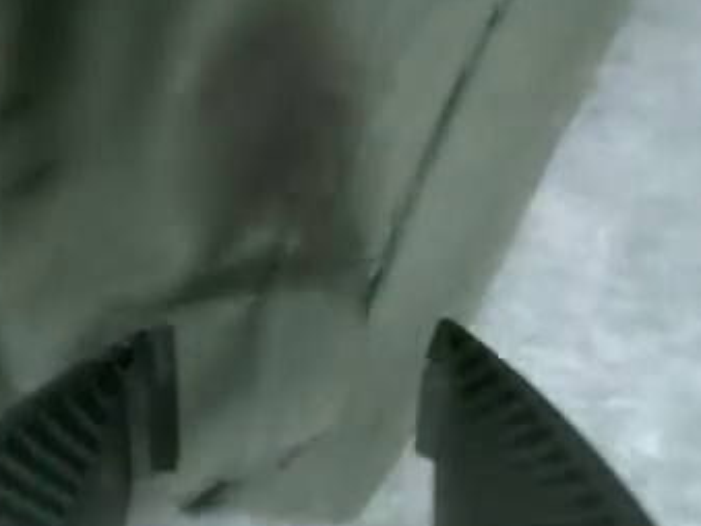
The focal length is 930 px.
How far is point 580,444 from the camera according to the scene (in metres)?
0.108

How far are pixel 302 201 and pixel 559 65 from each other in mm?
41

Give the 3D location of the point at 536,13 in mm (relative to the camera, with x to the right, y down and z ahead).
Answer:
(25, -34, 130)

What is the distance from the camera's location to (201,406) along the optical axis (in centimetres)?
14.1

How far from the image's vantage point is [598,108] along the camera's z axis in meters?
0.147

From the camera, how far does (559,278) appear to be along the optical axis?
0.518 feet

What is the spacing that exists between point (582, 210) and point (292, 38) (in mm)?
56

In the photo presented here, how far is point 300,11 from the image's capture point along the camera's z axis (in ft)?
0.415

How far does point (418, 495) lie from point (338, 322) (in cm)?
4.4

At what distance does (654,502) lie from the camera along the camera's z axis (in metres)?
0.175

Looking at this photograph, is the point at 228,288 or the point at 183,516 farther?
the point at 183,516

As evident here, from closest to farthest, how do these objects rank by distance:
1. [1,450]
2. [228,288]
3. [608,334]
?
[1,450]
[228,288]
[608,334]

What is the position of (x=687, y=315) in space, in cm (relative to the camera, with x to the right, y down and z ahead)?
(5.4, 0.8, 16.2)

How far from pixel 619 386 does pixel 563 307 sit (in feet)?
0.058

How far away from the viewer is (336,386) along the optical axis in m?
0.146

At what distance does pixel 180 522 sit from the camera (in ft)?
0.562

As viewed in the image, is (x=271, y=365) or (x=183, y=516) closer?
(x=271, y=365)
